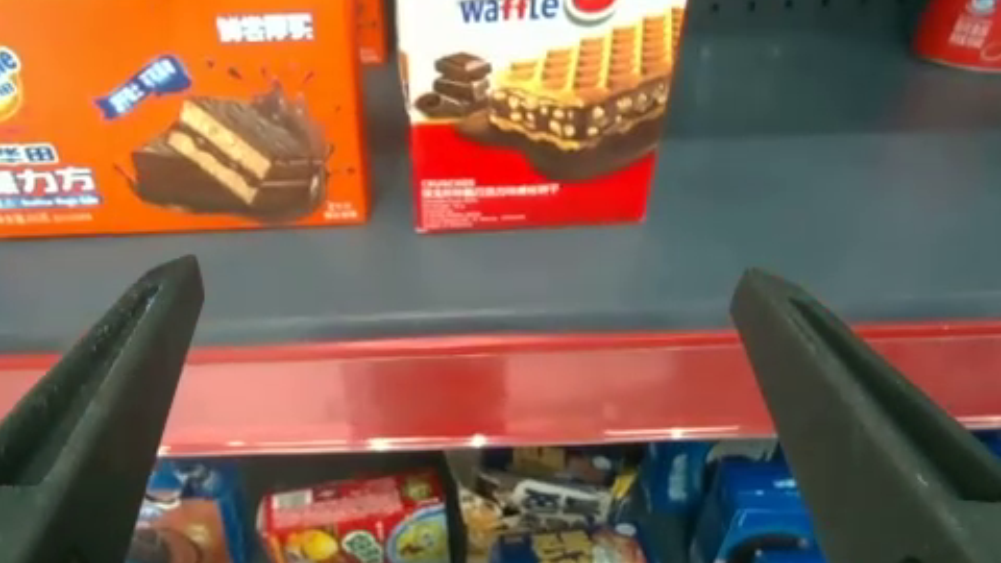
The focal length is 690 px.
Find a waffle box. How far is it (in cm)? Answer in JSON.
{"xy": [541, 21], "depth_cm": 23.2}
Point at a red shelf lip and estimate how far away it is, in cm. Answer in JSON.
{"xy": [461, 390], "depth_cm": 24.6}
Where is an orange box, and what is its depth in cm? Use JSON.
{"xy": [132, 94], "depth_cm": 25.4}
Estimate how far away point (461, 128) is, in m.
0.258
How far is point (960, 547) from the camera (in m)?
0.072
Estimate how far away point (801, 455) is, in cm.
10.3
